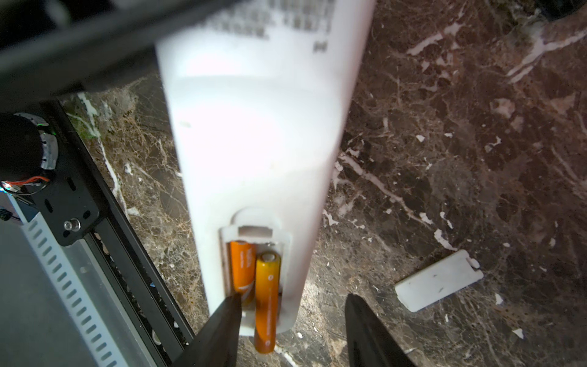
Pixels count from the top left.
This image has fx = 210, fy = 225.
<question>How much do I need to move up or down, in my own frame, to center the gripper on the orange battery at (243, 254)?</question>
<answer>up by 3.2 cm</answer>
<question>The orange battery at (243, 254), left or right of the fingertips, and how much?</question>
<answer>left by 1.7 cm</answer>
